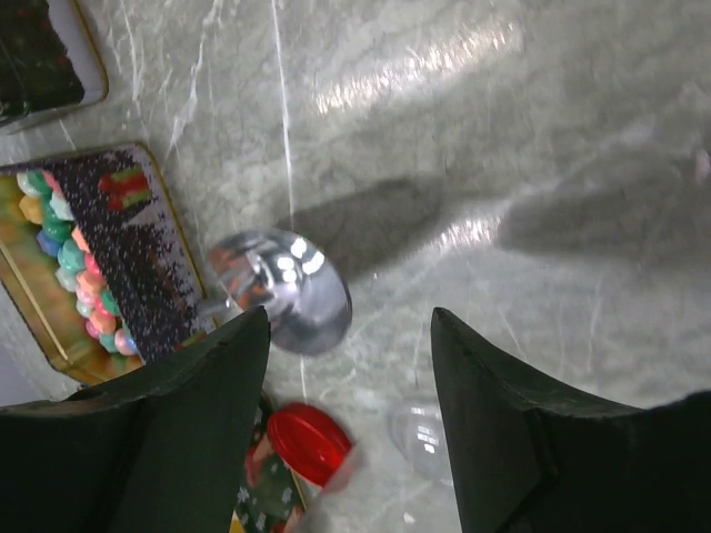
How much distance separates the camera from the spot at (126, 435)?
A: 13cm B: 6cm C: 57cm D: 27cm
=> B: 6cm
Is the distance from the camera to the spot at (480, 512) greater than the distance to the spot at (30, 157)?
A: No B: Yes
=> A: No
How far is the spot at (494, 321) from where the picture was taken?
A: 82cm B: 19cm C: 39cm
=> B: 19cm
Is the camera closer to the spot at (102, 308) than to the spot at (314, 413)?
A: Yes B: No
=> B: No
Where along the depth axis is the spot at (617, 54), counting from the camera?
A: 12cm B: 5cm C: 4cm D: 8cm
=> A: 12cm
